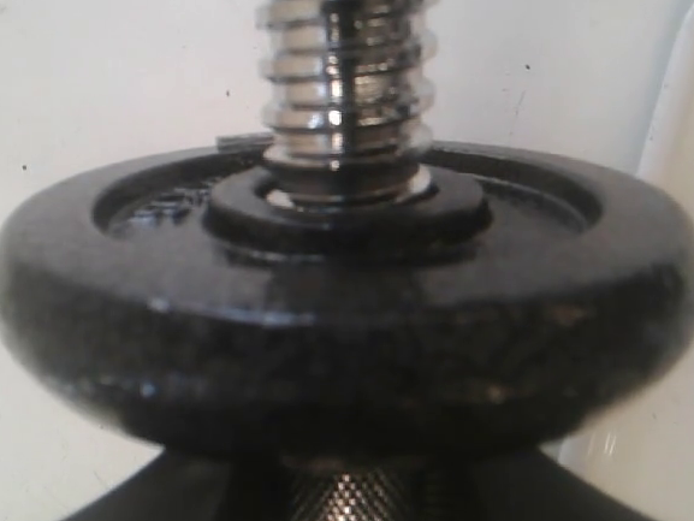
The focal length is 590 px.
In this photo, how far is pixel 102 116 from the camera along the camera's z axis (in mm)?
185

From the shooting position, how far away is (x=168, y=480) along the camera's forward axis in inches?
2.83

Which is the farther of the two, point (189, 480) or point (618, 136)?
point (618, 136)

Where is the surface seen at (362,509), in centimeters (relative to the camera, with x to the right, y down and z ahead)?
(0.2, 3.5, 8.6)

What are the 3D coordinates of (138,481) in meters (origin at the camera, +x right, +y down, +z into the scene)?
(-0.025, 0.026, 0.072)

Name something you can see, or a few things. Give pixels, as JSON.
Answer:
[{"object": "disc", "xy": [339, 324]}]

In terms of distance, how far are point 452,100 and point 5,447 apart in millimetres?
191

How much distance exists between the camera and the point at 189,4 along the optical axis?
0.584 feet

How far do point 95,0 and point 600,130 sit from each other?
6.35 inches

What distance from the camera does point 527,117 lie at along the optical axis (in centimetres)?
18.2

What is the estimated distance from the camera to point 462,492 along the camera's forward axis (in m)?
0.071

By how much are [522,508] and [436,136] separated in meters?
0.134

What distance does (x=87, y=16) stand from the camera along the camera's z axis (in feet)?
0.595

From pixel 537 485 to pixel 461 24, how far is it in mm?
148

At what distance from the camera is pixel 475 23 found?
180 mm

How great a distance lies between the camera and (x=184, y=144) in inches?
7.22

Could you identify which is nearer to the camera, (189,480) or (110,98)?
(189,480)
